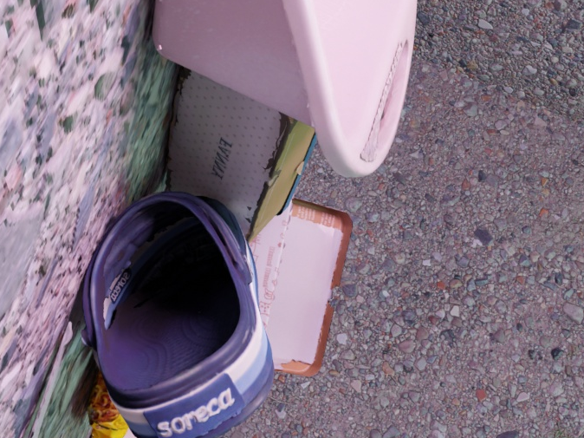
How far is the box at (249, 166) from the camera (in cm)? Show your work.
Endpoints: (173, 110), (303, 170)
Physical span ~ 9.8 cm
Span in the image = sqrt((303 - 173)**2 + (170 - 110)**2) = 143 px
Focal length ~ 800 px
Depth = focal length * physical span / span in the image = 800 * 9.8 / 143 = 54.8 cm
